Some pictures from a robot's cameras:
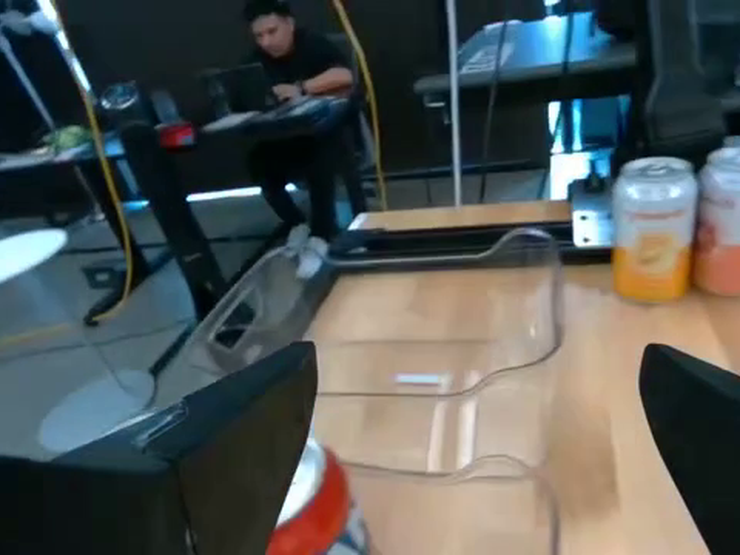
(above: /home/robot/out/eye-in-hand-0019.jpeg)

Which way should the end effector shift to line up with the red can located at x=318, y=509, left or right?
left

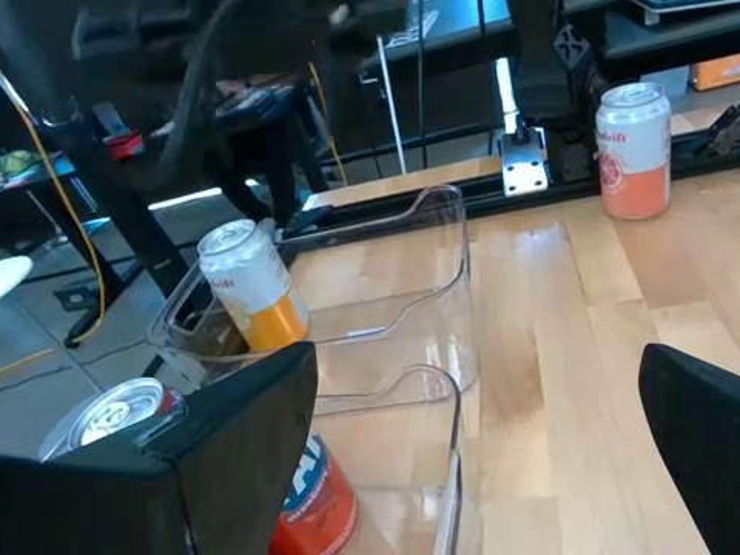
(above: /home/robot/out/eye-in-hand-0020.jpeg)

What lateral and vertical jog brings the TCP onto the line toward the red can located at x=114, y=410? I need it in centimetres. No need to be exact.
left 19 centimeters / down 11 centimeters

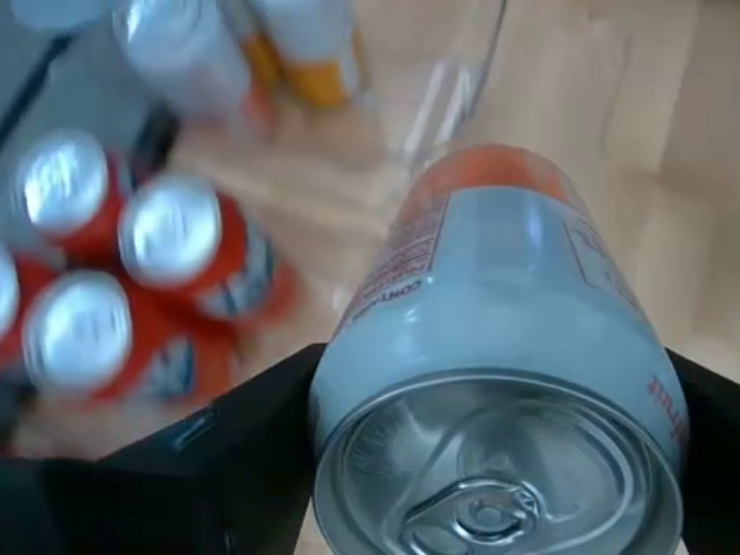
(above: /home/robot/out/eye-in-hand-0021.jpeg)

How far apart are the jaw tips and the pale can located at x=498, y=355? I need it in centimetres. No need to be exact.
4 centimeters

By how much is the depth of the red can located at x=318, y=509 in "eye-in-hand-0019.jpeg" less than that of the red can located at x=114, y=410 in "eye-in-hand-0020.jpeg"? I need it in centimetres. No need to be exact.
8 centimeters

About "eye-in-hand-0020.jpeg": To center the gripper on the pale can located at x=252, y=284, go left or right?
left

